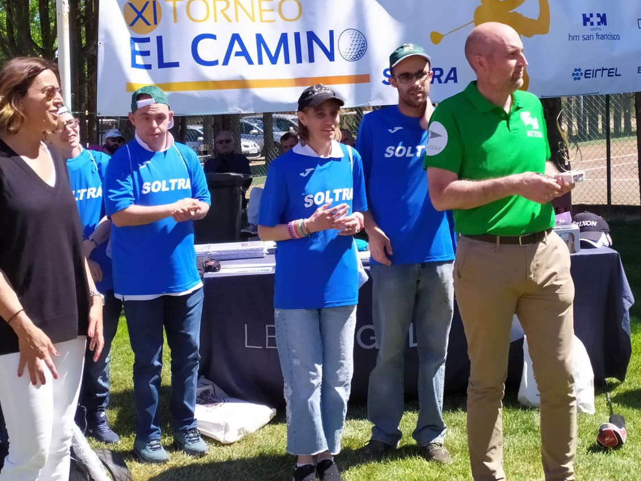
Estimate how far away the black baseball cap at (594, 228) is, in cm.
517.2
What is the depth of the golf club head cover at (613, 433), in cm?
382.0
